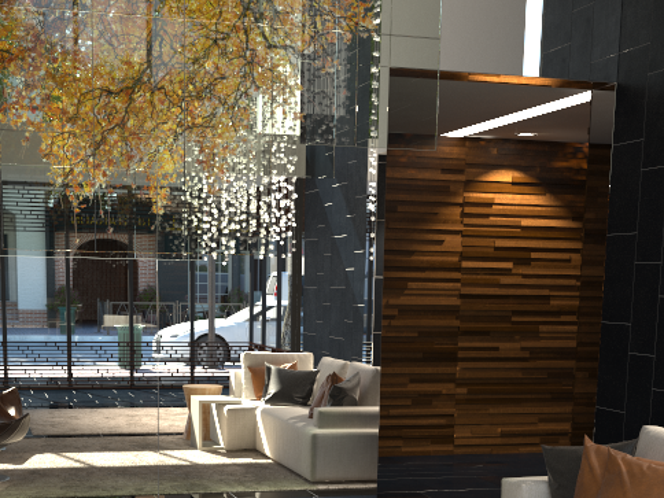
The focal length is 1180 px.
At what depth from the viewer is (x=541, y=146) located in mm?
11030

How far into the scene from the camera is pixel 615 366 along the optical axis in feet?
25.3

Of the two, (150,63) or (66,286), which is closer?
(150,63)

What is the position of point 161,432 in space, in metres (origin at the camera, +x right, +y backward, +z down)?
(-1.03, -7.02, 1.09)

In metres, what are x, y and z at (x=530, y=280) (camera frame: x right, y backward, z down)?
(1.79, -10.96, 0.30)

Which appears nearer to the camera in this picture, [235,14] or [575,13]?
[235,14]

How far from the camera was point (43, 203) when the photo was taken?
235 inches

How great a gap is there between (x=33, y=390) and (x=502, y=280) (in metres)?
5.24

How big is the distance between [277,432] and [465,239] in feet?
13.3

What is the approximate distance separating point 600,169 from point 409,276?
2872 millimetres

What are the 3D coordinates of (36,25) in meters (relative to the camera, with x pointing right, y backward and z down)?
(-1.42, -5.99, -1.04)

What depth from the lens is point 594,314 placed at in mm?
7995

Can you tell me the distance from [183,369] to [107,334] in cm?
49

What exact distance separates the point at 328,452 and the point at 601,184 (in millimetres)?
2522

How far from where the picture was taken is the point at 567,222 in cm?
1108

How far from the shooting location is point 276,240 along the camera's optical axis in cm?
727

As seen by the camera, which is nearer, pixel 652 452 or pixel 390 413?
pixel 652 452

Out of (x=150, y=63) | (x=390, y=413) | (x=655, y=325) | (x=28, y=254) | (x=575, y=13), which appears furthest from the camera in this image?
(x=390, y=413)

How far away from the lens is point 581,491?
18.0 ft

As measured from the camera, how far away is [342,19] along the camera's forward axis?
21.1 ft

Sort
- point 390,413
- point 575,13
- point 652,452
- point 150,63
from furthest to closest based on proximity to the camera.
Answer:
point 390,413
point 575,13
point 150,63
point 652,452

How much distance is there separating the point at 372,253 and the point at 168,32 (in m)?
1.97

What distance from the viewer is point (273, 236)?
23.8 feet
